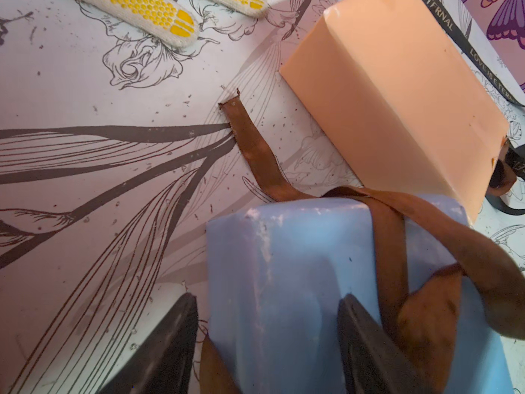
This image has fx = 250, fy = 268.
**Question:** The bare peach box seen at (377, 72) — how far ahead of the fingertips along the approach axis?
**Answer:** Close to 0.115 metres.

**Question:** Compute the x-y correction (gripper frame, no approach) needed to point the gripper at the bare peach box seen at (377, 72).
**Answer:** Aligning the claw with the bare peach box seen at (377, 72) in the tool frame takes 0.073 metres right and 0.064 metres up.

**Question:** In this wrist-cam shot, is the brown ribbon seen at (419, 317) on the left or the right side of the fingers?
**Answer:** The answer is right.

